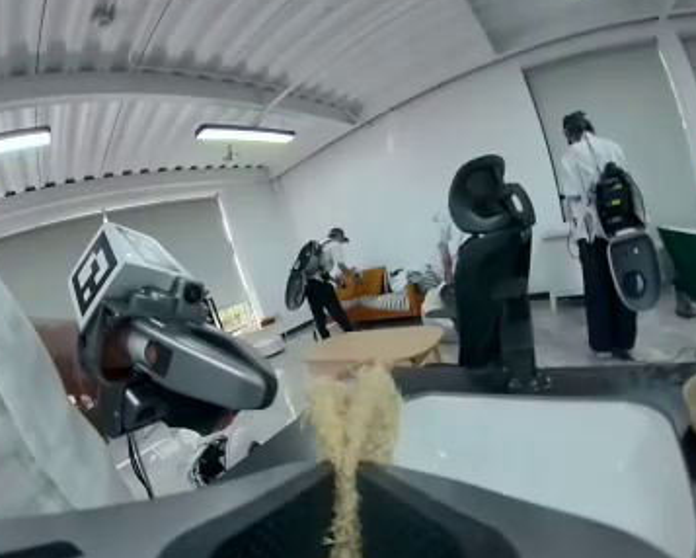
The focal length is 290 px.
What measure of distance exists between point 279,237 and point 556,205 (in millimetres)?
3906

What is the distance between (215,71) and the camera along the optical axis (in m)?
2.20

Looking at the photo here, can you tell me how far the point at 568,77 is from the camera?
8.157 ft

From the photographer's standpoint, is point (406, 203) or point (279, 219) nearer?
point (406, 203)

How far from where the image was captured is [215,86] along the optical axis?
2312 millimetres

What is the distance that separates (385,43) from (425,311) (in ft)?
8.72

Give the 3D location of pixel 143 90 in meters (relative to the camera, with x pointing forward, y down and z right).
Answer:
(1.836, -1.490, -1.552)

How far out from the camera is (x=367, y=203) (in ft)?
13.28

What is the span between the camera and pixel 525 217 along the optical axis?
0.67 meters

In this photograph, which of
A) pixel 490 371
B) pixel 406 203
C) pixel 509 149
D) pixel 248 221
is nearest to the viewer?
pixel 490 371

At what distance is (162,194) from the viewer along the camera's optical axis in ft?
11.67

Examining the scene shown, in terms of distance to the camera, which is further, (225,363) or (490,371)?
(490,371)

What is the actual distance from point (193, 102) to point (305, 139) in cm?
210.7

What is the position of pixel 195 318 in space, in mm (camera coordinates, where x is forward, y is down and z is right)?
(229, 31, -127)

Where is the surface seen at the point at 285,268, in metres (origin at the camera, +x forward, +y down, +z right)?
(4.765, -0.184, -1.018)

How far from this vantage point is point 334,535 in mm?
90

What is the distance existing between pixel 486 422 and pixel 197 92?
295.9cm

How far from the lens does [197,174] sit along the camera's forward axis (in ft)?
12.76

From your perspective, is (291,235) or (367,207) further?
(291,235)

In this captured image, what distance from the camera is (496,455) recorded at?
0.34 m

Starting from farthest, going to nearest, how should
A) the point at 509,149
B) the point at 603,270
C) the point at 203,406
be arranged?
the point at 509,149 → the point at 603,270 → the point at 203,406

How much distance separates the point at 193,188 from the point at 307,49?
2.48 meters

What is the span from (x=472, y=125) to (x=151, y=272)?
3.77m
